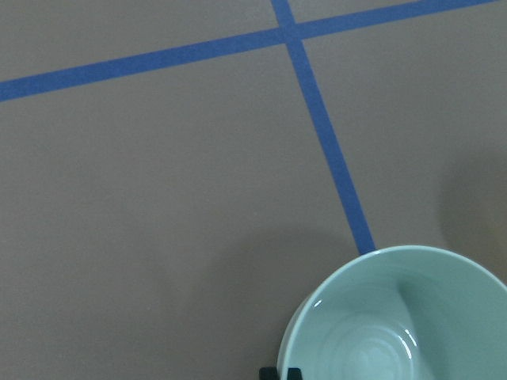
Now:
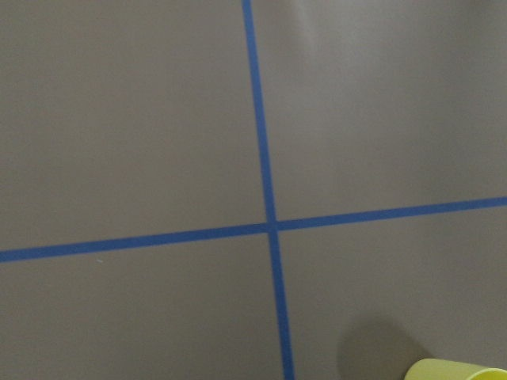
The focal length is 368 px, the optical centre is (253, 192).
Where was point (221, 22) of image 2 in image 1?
out of view
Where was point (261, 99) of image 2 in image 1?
out of view
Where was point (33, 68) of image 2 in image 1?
out of view
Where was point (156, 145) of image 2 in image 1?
out of view
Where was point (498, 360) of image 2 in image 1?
out of view
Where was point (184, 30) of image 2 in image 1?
out of view
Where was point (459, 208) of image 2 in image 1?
out of view
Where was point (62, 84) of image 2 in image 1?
out of view
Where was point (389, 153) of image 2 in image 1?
out of view
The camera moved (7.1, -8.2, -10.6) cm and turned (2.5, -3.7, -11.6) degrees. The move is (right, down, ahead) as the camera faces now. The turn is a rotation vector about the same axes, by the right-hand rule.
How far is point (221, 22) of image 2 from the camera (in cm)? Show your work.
In image 1: out of view, so can't triangulate
Depth by eye ≈ 36.0 cm
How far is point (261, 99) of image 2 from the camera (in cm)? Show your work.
In image 1: out of view, so can't triangulate
Depth by eye ≈ 35.4 cm
